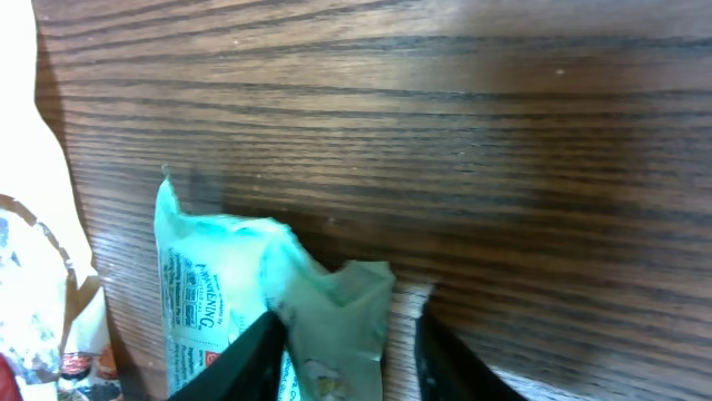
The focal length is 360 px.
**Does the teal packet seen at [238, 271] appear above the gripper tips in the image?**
yes

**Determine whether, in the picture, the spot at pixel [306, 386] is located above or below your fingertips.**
below

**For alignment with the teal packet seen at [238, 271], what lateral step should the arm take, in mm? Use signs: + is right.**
-30

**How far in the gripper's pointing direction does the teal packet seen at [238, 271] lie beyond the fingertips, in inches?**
0.2

